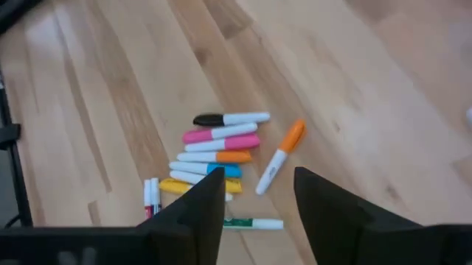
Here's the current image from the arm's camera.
What movement along the gripper's own three axes takes its tips to the green marker located at x=231, y=223?
Left 1.5 cm, down 11.7 cm, forward 10.1 cm
Advance the TCP 7 cm along its approach direction: would it remain short of the orange-capped white marker located at x=292, y=139? Return a boolean.
True
Report the depth value at the orange marker located at x=225, y=157.
25.7 cm
